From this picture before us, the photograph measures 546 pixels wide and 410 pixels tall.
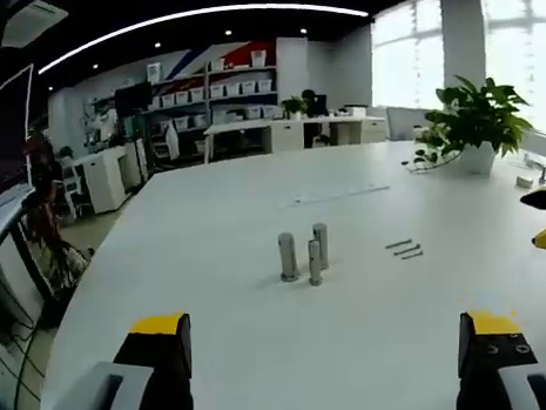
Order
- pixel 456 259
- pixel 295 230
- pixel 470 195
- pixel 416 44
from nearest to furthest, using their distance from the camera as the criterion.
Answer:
pixel 456 259
pixel 295 230
pixel 470 195
pixel 416 44

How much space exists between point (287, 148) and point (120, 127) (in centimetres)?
311.8

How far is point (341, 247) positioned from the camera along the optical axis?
1.241 ft

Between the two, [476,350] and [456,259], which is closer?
[476,350]

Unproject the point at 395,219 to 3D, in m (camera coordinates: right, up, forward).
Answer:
(0.235, -0.028, 0.441)

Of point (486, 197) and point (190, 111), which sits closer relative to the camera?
point (486, 197)

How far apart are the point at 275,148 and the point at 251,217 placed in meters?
2.659

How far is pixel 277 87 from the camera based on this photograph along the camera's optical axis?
17.104 ft

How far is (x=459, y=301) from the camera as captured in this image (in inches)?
8.78

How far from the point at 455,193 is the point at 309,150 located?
689 millimetres

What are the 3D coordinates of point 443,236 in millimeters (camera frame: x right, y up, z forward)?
(293, -56, 357)

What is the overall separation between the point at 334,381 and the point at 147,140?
4.735 metres

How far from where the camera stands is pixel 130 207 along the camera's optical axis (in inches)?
26.02

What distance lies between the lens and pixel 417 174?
682 mm

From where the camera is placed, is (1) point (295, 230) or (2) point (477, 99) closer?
(1) point (295, 230)

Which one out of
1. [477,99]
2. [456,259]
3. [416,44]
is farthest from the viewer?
[416,44]

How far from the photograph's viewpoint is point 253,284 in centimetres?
32.3

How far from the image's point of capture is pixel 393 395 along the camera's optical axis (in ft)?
0.487

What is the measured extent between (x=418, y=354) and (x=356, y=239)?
23.3 centimetres

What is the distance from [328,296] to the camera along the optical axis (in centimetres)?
28.3

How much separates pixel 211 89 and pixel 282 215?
5.252m

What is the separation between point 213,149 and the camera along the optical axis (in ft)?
13.429

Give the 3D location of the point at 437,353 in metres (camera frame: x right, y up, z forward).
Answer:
(0.154, -0.149, 0.173)
